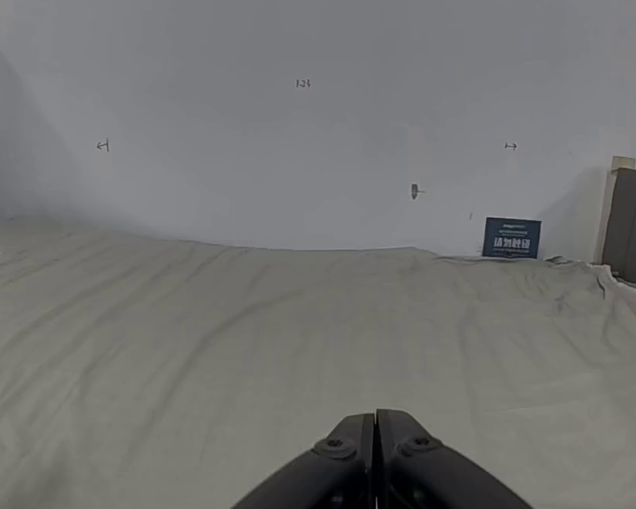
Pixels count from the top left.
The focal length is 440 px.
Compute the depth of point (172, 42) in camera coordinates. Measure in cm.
I'd say 117.6 centimeters.
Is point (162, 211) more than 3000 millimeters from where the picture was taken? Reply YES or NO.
NO
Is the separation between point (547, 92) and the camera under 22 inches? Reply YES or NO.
NO
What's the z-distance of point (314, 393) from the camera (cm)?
About 55.2 centimeters from the camera.
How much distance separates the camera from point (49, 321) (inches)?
Roughly 26.4 inches.
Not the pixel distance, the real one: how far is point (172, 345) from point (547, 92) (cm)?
I'd say 115.7 centimeters.
